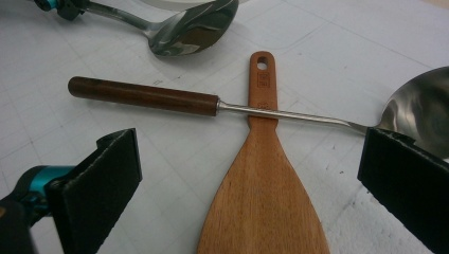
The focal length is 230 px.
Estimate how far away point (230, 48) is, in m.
0.250
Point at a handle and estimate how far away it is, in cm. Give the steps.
Pixel: (172, 100)
Edges: (68, 85), (216, 106)
Span in pixels = √((216 - 68)² + (106 - 85)²) = 149 px
Real span ≈ 12.5 cm
Depth = focal length × real span / span in pixels = 230 × 12.5 / 149 = 19.3 cm
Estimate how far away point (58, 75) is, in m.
0.229
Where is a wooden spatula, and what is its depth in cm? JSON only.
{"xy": [263, 220], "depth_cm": 13.9}
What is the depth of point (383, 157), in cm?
8.1
